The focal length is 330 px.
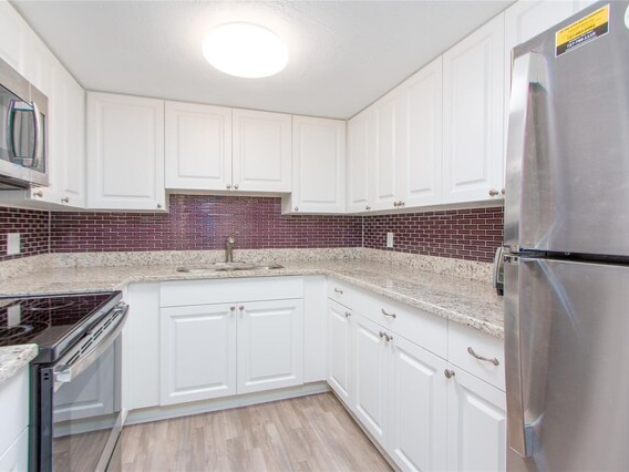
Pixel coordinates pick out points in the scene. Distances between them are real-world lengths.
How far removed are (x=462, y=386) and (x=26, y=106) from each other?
5.78ft

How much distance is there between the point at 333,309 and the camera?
88.7 inches

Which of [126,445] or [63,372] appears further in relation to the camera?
[126,445]

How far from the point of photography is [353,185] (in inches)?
104

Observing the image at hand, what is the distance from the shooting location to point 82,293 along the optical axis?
154 centimetres

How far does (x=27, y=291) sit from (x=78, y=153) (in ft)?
3.11

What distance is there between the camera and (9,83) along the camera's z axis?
1.06 m

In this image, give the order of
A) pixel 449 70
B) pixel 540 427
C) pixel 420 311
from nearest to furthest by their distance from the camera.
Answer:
1. pixel 540 427
2. pixel 420 311
3. pixel 449 70

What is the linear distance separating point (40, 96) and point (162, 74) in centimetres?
81

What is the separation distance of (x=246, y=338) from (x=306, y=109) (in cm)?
172

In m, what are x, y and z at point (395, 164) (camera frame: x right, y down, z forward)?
(0.51, -0.45, 2.08)

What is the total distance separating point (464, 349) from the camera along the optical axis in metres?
1.15

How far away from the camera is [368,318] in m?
1.81

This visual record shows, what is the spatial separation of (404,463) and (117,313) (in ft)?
4.67

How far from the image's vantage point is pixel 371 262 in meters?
2.89

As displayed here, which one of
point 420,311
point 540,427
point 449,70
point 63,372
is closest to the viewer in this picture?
point 540,427

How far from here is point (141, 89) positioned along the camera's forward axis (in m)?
2.15

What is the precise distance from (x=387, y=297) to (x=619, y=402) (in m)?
1.04

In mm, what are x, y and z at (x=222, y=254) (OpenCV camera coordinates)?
(-751, 149, 2699)

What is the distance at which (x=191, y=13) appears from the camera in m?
1.40

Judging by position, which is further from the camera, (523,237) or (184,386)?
(184,386)

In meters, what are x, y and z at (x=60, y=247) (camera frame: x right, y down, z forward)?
(-1.78, 0.08, 2.33)

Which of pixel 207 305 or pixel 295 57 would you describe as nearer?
pixel 295 57
